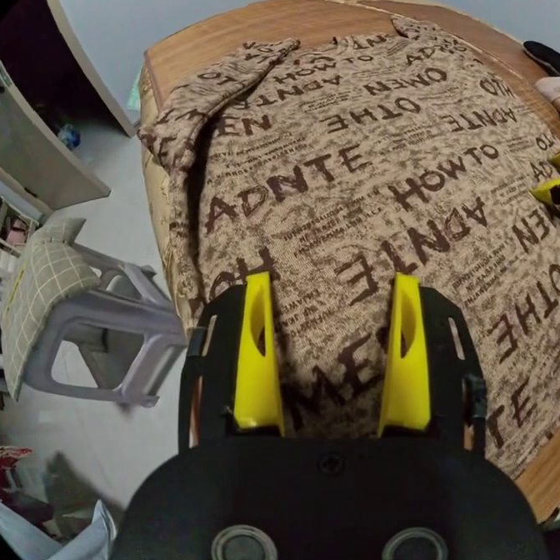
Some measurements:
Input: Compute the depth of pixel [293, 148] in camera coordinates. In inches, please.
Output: 10.1
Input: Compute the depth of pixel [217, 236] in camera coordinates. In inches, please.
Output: 9.3
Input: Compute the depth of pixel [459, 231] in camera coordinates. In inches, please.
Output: 7.4
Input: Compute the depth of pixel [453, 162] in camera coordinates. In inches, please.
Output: 8.4
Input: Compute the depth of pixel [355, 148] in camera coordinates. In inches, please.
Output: 9.6
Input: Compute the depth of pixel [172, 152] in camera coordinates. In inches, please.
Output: 9.4
